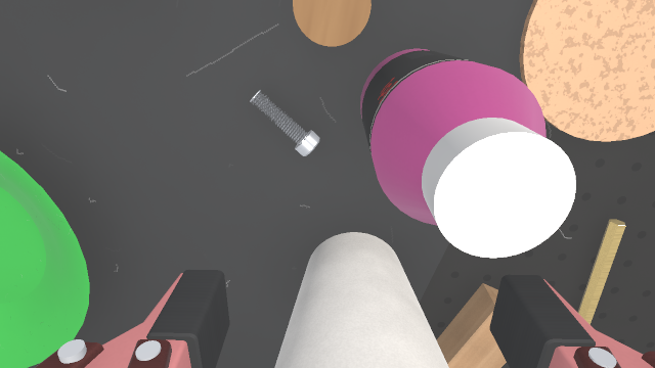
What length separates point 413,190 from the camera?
101 mm

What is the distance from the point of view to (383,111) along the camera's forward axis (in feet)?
0.367

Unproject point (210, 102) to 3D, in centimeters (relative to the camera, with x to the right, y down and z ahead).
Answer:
(-5.7, -4.0, 18.4)

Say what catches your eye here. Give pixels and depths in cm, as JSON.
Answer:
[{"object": "block", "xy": [473, 334], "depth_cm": 21.0}, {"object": "bolt", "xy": [288, 125], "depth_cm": 17.9}, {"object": "cylinder", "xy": [332, 19], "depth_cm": 14.3}, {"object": "cup", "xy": [357, 311], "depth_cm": 14.1}, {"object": "bottle", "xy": [466, 151], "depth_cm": 7.8}, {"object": "coaster", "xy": [592, 65], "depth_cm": 16.9}]

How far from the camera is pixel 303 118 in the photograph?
0.186 m

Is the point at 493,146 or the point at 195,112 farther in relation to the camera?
the point at 195,112

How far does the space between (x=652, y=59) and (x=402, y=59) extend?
0.386ft

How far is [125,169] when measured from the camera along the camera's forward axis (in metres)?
0.199

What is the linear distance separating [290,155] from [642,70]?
16.7cm

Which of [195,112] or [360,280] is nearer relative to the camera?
[360,280]

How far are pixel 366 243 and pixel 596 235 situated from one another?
12.8 centimetres

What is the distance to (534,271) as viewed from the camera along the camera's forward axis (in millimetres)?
218

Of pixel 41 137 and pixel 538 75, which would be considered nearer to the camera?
pixel 538 75

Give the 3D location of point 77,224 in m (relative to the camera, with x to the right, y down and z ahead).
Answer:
(-0.141, 0.023, 0.213)

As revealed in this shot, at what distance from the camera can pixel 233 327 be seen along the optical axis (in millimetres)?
239

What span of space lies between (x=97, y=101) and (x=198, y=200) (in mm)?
68

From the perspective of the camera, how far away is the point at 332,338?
0.423ft

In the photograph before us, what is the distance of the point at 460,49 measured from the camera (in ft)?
0.564
